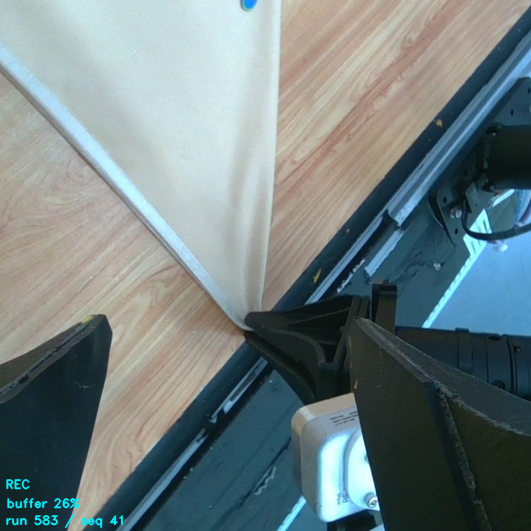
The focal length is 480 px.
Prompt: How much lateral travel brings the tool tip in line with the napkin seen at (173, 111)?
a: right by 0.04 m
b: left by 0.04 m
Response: b

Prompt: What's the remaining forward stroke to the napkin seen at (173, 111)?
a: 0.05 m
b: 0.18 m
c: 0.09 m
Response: b

